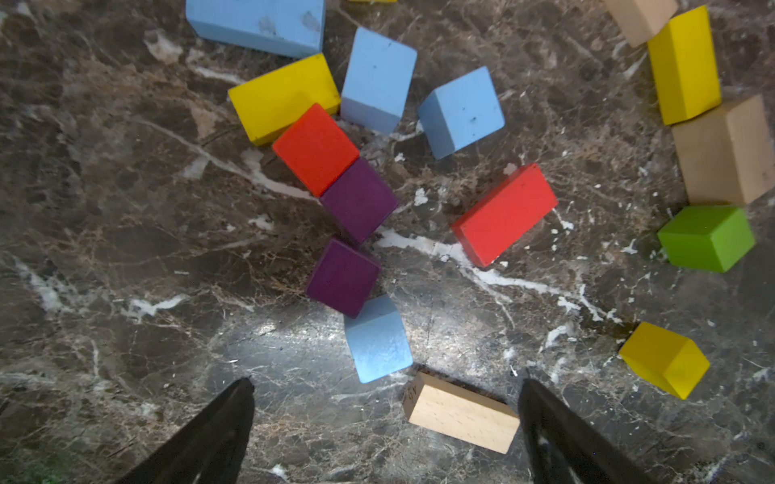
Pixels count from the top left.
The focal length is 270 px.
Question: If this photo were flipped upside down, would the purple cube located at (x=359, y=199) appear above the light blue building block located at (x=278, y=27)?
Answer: yes

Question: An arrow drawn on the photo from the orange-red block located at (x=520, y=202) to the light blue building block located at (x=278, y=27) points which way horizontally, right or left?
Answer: left

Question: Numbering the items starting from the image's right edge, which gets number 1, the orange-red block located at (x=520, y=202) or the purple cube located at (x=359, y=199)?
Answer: the orange-red block

